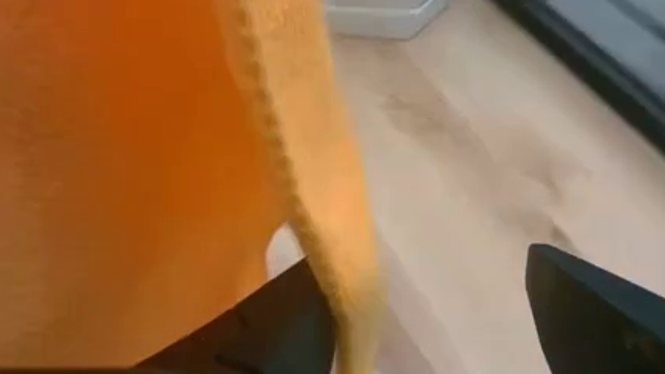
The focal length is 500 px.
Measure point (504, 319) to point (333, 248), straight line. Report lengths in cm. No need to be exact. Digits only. 18
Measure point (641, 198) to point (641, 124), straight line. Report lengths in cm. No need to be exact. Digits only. 6
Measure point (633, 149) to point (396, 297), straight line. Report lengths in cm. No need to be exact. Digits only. 19
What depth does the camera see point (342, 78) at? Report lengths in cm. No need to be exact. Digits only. 34
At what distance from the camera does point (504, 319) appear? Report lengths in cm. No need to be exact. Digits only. 24
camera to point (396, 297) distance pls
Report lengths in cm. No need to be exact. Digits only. 25
